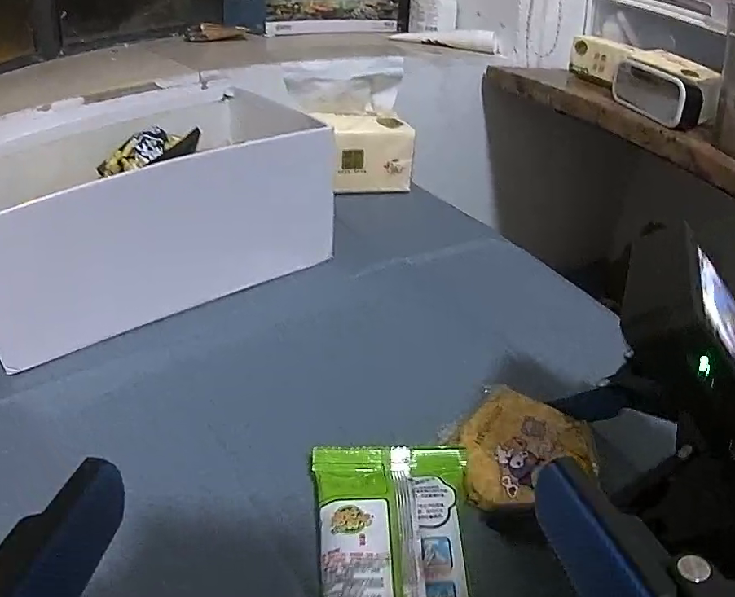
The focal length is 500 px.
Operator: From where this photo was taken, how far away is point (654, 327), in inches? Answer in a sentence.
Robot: In this image, the depth of point (654, 327) is roughly 5.7 inches.
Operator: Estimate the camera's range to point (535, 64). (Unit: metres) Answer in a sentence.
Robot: Point (535, 64) is at a depth of 0.783 metres.
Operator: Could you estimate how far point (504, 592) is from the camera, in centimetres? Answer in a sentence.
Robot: Measured from the camera, point (504, 592) is 20.3 centimetres away.
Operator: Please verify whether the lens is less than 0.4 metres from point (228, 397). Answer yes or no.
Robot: yes
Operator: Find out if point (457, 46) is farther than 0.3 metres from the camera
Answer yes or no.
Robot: yes
